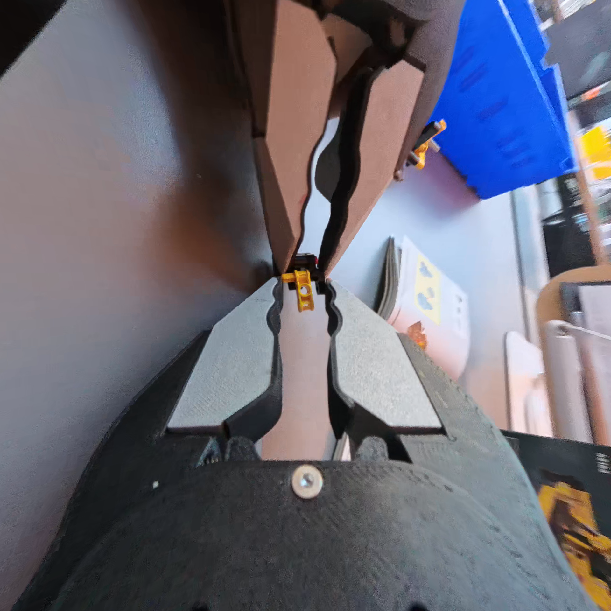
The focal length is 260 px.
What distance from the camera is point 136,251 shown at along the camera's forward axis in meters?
0.119

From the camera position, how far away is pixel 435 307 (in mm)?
221

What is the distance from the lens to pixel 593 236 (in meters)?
1.350

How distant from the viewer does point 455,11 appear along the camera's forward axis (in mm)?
105

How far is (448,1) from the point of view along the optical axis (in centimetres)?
10.0

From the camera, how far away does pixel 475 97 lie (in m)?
0.272

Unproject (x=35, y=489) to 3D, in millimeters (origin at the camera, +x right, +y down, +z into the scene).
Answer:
(-93, 63, 88)

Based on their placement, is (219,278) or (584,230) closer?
(219,278)

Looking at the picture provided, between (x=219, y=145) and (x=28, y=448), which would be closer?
(x=28, y=448)

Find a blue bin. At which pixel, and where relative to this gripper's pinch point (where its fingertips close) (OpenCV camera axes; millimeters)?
(495, 109), offset (207, -198, 125)

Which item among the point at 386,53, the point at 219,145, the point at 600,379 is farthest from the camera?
the point at 600,379

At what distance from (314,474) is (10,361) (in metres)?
0.113

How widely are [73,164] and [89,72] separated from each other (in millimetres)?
50

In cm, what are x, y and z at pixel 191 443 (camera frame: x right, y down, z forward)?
(-2.6, 3.2, 6.0)

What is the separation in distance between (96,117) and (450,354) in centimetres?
27.5

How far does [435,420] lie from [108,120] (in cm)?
18.3

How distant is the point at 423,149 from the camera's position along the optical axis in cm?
23.0

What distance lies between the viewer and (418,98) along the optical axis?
0.115 meters
